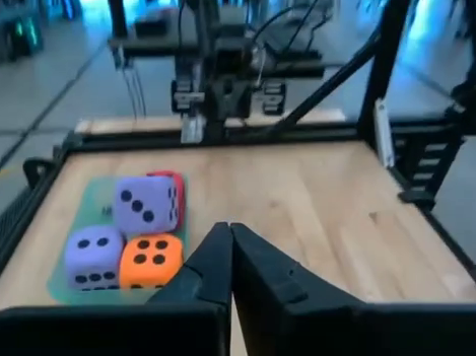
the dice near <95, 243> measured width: 7.3 centimetres
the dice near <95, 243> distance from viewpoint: 45.3 centimetres
